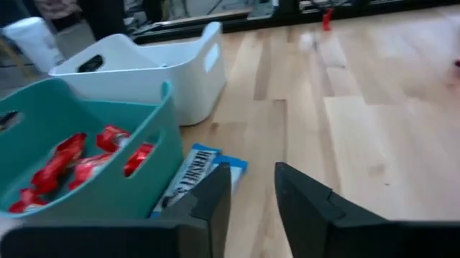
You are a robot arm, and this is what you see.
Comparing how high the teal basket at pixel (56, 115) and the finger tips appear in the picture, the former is higher.
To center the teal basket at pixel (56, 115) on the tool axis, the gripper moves 8.8 in to the left and 0.9 in down.
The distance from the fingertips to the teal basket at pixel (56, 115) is 11.1 in.
